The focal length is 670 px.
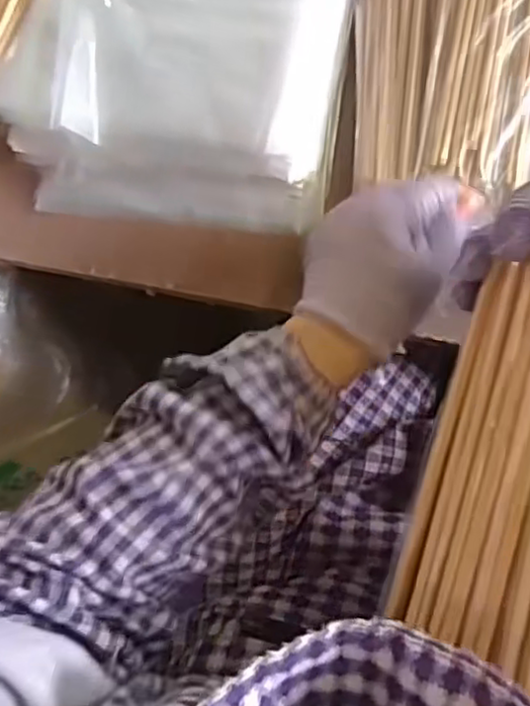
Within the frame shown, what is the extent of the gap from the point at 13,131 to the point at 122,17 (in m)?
0.108

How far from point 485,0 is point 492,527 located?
33.7 cm

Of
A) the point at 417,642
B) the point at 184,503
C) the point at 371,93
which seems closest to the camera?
the point at 417,642

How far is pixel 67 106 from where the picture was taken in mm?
428

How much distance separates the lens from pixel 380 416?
45.6 cm

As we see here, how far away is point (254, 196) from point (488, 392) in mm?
227

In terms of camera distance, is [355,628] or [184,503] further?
[184,503]

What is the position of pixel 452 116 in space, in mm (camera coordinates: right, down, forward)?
(118, -149, 395)

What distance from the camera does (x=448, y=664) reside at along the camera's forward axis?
258 mm

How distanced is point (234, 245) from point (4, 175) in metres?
0.180

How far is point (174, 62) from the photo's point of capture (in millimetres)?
428

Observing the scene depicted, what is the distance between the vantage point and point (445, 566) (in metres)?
0.283

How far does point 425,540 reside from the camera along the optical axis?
0.292m

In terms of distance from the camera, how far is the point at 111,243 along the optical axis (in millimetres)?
453

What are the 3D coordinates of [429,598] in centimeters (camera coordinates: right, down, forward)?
(6.9, 10.0, 28.7)

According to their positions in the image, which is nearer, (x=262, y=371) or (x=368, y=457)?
(x=262, y=371)

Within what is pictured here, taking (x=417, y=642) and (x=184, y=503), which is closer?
(x=417, y=642)

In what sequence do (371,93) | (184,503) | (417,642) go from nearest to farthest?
1. (417,642)
2. (184,503)
3. (371,93)

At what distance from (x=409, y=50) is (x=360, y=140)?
2.89 inches

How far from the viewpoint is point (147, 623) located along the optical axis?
340 millimetres

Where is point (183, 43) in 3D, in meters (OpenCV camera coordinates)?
(-0.055, -0.208, 0.430)

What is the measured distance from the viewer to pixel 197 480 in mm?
337

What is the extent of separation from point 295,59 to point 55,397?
31.6 cm
